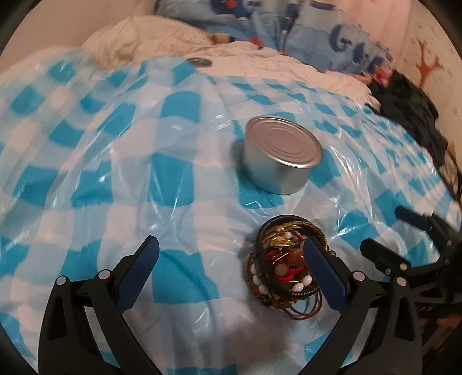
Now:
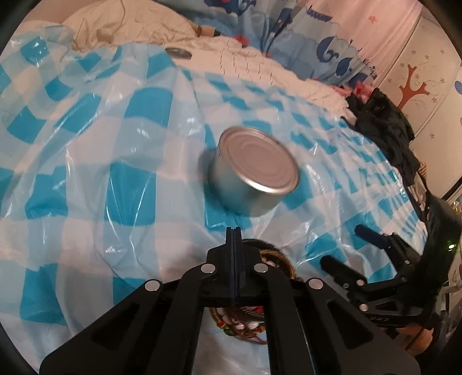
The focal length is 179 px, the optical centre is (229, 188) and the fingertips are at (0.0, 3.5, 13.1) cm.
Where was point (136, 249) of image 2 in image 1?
[177, 226]
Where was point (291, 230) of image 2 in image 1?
[320, 204]
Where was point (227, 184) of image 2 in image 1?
[256, 165]
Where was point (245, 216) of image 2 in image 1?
[277, 194]
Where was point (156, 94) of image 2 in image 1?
[186, 97]
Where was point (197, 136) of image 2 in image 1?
[227, 129]
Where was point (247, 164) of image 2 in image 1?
[273, 146]
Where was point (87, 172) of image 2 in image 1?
[131, 164]
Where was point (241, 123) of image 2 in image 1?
[266, 114]
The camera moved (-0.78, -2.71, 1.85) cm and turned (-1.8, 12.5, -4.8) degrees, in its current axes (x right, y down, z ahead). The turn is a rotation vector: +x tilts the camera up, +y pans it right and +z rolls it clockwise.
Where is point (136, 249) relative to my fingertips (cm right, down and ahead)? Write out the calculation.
Match in image 1: (177, 226)
Lens distortion: too large to triangulate
Depth by eye ≈ 13.3 cm
Right of the camera ≈ -8.1 cm
Down from the camera ≈ 5.3 cm
Offset = (right, down, depth) - fingertips = (-8.1, 5.3, 13.3) - (0.0, 3.5, 13.1) = (-8.1, 1.8, 0.2) cm
Between the fingers? no
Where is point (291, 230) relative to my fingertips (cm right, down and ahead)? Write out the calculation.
Match in image 1: (320, 204)
Lens distortion: small
Without the rotation = (320, 204) rotated by (1.8, -12.5, 4.8) degrees = (274, 203)
Disparity in y = 203 - 230 = -27 px
Pixels from centre = 203 - 188 = 15 px
Depth = (focal length × move down - pixels from centre × move ahead) / disparity = (179 × (-2.71) - 15 × 1.85) / (-27) = (-485.09 - 27.75) / (-27) = -512.84 / (-27) = 19.0 cm
Right of the camera ≈ 7.0 cm
Down from the camera ≈ 4.7 cm
Offset = (right, down, depth) - fingertips = (7.0, 4.7, 19.0) - (0.0, 3.5, 13.1) = (7.0, 1.2, 5.9) cm
Between the fingers? no
